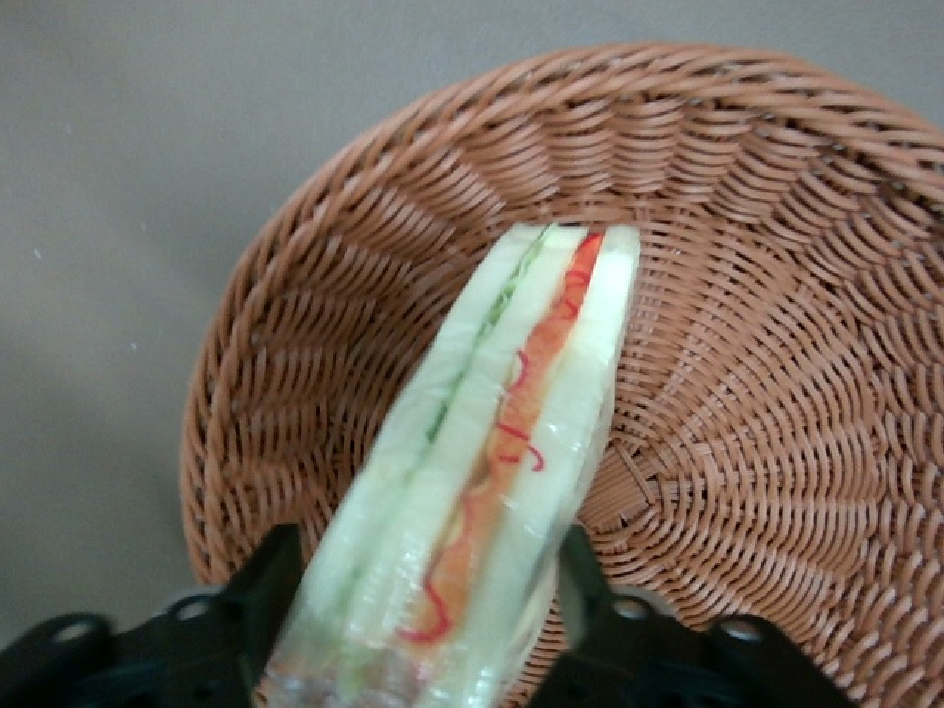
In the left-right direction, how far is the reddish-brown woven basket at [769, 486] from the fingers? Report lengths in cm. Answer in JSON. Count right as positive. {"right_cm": 12.5}
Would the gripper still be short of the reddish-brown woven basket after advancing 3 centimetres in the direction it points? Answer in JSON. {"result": true}
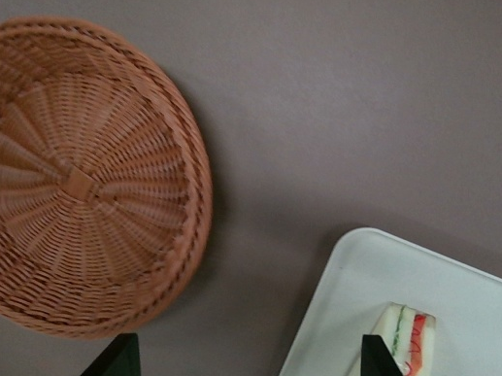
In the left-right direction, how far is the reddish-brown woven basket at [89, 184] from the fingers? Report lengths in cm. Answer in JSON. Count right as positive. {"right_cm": -18.0}
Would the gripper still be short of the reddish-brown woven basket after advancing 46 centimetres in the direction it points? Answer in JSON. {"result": false}
